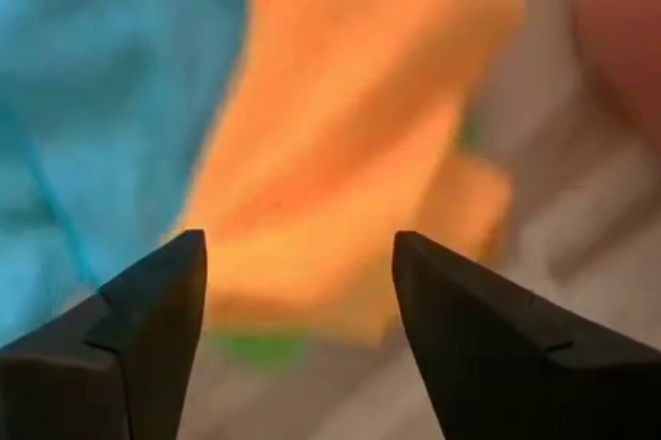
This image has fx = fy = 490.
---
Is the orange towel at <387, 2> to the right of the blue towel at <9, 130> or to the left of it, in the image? Right.
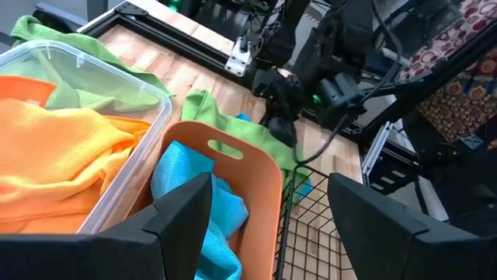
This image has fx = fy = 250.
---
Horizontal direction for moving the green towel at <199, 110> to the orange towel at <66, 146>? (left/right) Left.
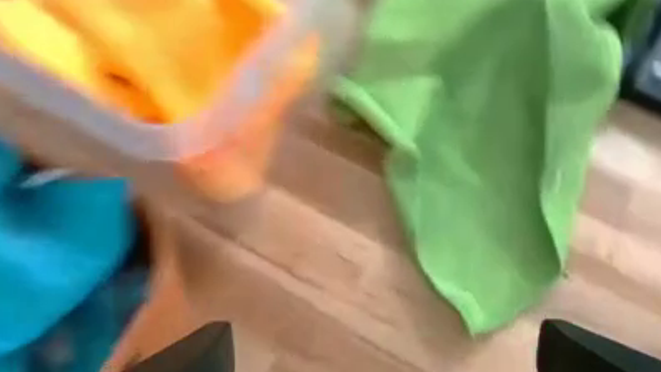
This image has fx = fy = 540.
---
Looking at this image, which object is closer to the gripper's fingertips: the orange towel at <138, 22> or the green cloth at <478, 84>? The orange towel.
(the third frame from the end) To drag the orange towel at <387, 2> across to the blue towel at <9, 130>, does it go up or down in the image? Down.
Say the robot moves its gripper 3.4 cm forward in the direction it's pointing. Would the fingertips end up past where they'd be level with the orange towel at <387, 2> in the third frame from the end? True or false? False.
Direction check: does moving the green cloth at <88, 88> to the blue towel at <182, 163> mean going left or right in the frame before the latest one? Right.
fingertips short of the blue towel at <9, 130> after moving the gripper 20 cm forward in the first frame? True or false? False.
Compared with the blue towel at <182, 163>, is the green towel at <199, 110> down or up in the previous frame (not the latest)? Up.
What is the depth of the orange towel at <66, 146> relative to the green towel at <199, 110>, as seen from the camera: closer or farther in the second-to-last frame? Closer.
